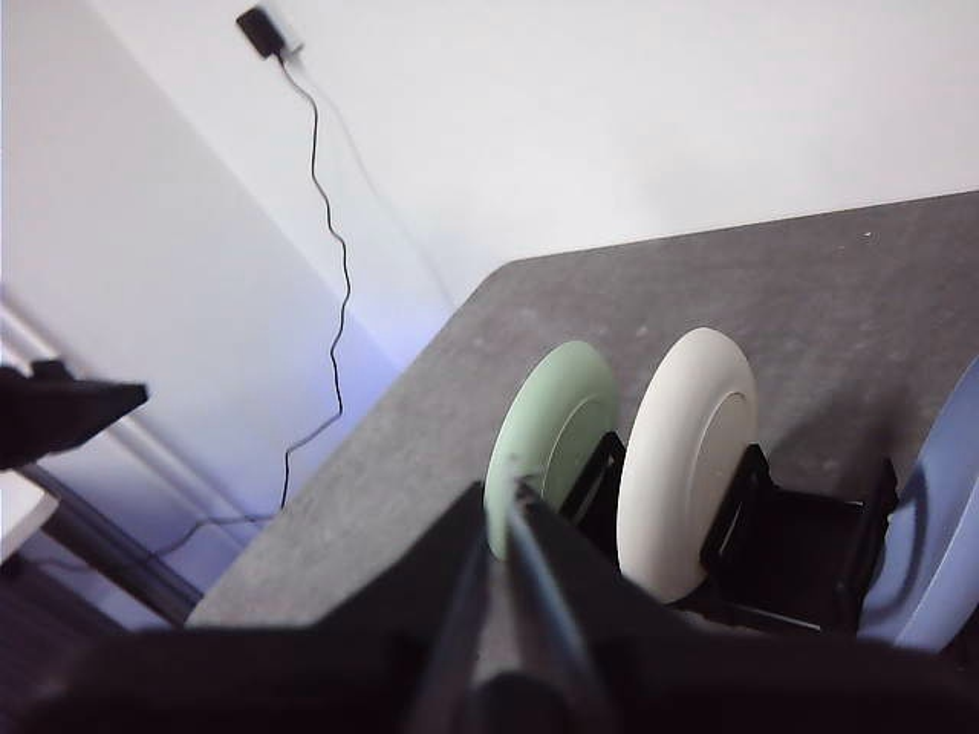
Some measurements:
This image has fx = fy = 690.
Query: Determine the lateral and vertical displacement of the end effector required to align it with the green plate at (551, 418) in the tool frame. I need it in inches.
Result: right: 1.4 inches, down: 5.2 inches
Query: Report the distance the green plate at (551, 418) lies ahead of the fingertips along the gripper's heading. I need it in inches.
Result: 12.1 inches
